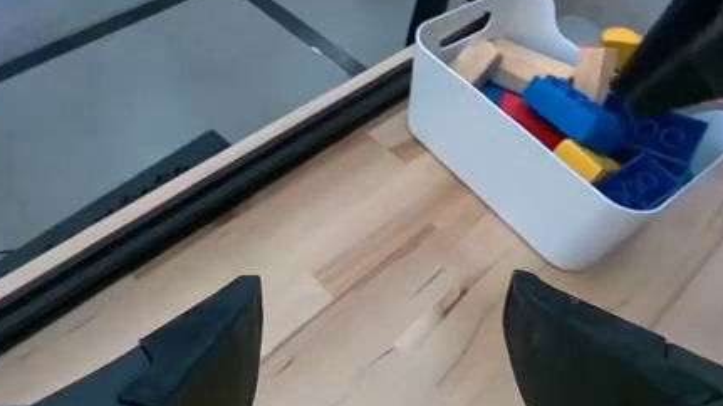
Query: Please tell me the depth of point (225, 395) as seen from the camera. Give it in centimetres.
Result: ~8.0cm
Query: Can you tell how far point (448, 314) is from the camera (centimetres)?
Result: ~34.3cm
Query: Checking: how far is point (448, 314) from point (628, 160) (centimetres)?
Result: ~15.8cm
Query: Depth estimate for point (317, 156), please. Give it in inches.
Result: ~16.0in
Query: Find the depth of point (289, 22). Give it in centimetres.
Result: ~188.6cm
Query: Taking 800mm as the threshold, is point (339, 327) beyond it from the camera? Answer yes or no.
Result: No
